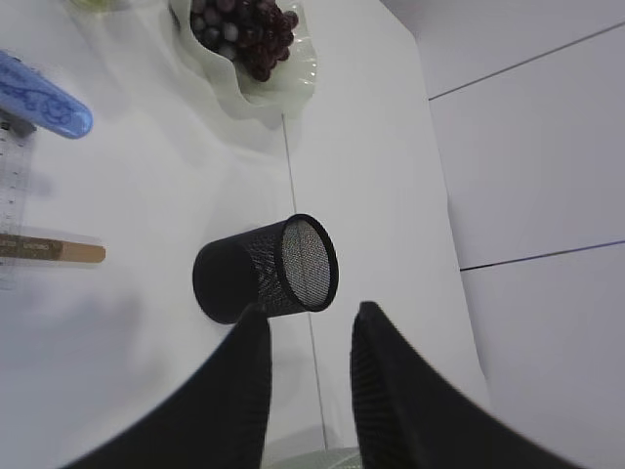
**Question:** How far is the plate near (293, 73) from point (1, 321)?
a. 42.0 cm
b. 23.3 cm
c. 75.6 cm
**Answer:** a

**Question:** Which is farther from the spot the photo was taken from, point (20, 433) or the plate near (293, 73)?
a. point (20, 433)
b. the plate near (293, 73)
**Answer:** b

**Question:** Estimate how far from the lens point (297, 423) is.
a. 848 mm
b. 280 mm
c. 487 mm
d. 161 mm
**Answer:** c

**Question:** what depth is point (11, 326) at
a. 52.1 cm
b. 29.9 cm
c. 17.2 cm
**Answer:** b

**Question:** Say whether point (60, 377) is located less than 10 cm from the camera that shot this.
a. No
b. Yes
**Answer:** a

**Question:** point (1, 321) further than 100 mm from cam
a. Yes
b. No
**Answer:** a

